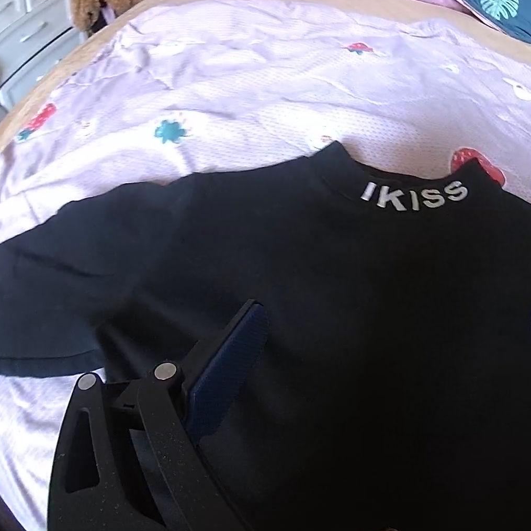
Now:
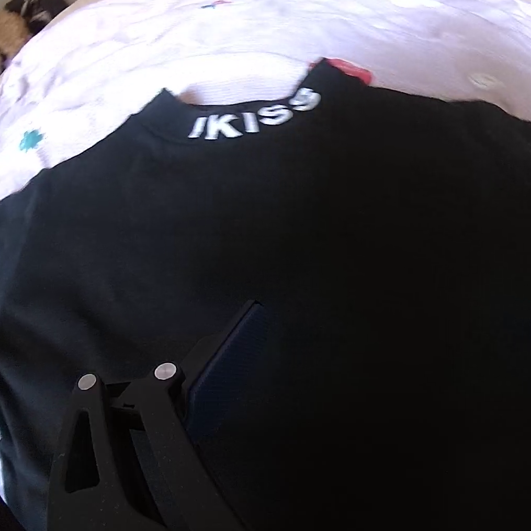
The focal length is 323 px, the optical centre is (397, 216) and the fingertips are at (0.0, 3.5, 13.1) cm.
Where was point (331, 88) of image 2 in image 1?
[477, 186]
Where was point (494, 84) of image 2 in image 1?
out of view
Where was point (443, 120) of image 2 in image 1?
out of view
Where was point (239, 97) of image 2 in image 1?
[394, 166]
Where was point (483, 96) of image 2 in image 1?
out of view
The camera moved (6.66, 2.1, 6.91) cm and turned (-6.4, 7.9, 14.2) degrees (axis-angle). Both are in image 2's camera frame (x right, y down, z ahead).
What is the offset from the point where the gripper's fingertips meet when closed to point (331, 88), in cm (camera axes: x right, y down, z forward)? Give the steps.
Same point in image 1: (477, 186)
Lens distortion: too large to triangulate
Estimated depth ≈ 21.3 cm
Right of the camera ≈ -4.6 cm
Down from the camera ≈ -9.1 cm
From the fingertips = (right, down, depth) - fingertips = (-4.6, -9.1, 21.3) - (0.0, 3.5, 13.1) = (-4.6, -12.6, 8.2) cm
Between the fingers? no
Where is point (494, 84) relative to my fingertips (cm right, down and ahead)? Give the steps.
Same point in image 1: out of view, so can't triangulate
Estimated depth ≈ 28.5 cm
Right of the camera ≈ 9.4 cm
Down from the camera ≈ -12.8 cm
From the fingertips = (right, down, depth) - fingertips = (9.4, -12.8, 28.5) - (0.0, 3.5, 13.1) = (9.4, -16.3, 15.4) cm
Between the fingers? no
